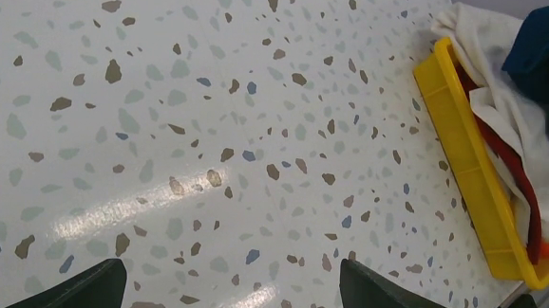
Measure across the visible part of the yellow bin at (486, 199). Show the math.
Actual span ≈ 34.9 cm
Edges: (427, 60), (529, 286)
Apparent span = √((529 - 427)² + (286 - 60)²) = 248 px
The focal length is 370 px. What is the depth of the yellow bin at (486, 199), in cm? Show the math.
Distance = focal length · actual span / apparent span = 370 · 34.9 / 248 = 52.1 cm
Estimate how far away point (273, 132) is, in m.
0.420
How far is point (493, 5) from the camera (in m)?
0.644
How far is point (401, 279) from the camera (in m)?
0.468
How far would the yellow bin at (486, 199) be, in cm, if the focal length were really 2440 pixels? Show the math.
Distance = focal length · actual span / apparent span = 2440 · 34.9 / 248 = 343.4 cm
